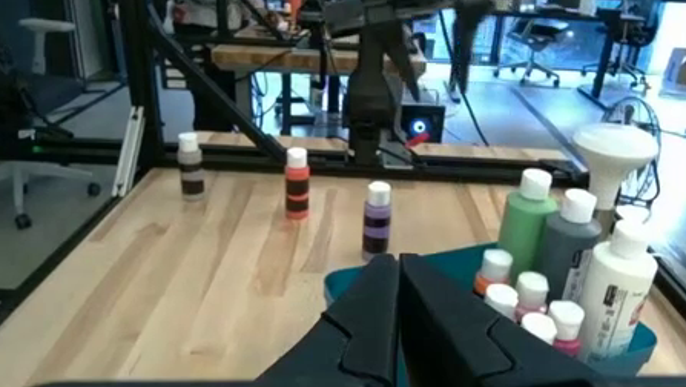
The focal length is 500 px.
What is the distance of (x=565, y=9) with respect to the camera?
3.714 meters

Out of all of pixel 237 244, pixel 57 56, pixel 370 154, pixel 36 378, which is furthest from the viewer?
pixel 57 56

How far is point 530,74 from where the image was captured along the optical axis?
4521 mm

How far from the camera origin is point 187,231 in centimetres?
67.5

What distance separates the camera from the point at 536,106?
152.76 inches

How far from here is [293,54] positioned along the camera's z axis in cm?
171.4

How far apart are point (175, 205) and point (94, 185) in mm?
1990

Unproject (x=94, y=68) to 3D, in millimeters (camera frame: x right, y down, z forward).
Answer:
(-1822, -918, 3705)

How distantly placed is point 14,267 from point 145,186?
1404 mm

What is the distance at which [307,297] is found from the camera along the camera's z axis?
0.559 m

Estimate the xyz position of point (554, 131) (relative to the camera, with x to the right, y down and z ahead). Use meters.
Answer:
(1.443, -0.424, 3.346)

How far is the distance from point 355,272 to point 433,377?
42.1 cm

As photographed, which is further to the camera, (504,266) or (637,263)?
(504,266)

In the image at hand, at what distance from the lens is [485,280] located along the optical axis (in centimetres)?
46.3

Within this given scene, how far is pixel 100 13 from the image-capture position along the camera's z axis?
145.83 inches

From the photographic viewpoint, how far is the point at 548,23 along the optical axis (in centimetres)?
409.9

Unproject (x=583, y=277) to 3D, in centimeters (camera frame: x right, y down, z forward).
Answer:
(20.9, 7.2, 42.4)

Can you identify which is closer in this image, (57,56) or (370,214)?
(370,214)

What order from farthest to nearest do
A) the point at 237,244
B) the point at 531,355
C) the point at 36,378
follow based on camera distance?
1. the point at 237,244
2. the point at 36,378
3. the point at 531,355

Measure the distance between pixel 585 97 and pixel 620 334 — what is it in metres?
4.313

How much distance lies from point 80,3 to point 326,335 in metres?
4.099

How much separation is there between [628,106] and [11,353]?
3990mm

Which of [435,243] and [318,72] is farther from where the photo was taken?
[318,72]
